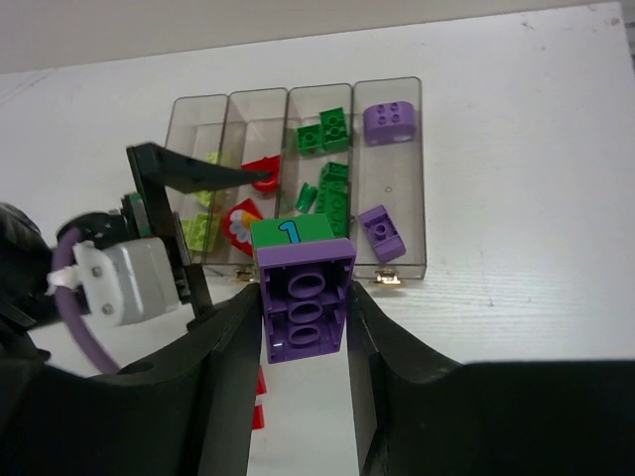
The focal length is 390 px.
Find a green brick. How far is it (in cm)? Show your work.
Position in the image: (312, 227)
Edges: (252, 235), (329, 225)
Apparent span = √((329 - 252)² + (235 - 225)²) = 78 px
True span ≈ 3.1 cm
Distance = focal length · true span / apparent span = 390 · 3.1 / 78 = 15.5 cm
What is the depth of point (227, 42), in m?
0.59
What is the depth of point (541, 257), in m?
0.42
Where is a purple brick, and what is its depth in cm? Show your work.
Position in the image: (384, 238)
Edges: (370, 209), (394, 258)
Apparent span = √((394 - 370)² + (258 - 209)²) = 55 px
True span ≈ 6.1 cm
Distance = focal length · true span / apparent span = 390 · 6.1 / 55 = 43.3 cm
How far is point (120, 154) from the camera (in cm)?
57.8
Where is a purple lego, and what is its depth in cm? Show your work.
Position in the image: (391, 121)
Edges: (364, 127), (415, 119)
Apparent span = √((415 - 364)² + (127 - 119)²) = 52 px
True span ≈ 6.0 cm
Distance = focal length · true span / apparent span = 390 · 6.0 / 52 = 45.0 cm
